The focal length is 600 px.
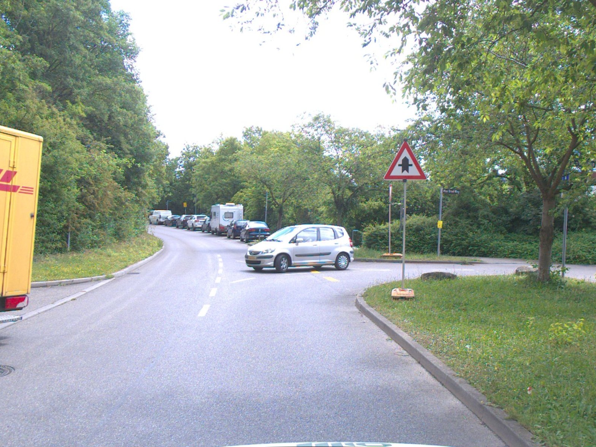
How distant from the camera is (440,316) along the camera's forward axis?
31.1 ft

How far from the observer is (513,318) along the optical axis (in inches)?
359

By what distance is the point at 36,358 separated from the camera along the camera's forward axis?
23.3 feet

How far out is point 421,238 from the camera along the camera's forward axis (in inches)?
1149

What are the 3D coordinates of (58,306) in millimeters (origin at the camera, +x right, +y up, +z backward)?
(-4359, -1437, -11077)

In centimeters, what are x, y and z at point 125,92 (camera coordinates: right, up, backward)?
(-705, 510, -2480)

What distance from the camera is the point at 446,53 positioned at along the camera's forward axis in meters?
6.02

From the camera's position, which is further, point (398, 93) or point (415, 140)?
point (415, 140)

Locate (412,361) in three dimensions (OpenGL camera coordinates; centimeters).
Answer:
(130, -149, -682)

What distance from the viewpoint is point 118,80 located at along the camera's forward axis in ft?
77.4

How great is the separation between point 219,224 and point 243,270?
35737 millimetres

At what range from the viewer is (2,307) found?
773 cm

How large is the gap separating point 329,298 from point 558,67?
7.19 metres

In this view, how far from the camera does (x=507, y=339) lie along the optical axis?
7.42 metres

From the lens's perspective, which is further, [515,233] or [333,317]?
[515,233]

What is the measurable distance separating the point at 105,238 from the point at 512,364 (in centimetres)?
2141

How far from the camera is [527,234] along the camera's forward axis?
2754cm

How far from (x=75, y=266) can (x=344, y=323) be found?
1059 centimetres

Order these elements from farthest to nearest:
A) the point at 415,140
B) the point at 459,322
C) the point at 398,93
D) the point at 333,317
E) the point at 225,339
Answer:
the point at 415,140, the point at 333,317, the point at 459,322, the point at 225,339, the point at 398,93

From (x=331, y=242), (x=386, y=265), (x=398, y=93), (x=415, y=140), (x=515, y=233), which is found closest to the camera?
(x=398, y=93)

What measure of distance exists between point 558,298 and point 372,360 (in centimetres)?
650

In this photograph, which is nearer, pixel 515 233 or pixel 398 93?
pixel 398 93

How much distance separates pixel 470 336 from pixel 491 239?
2100 cm
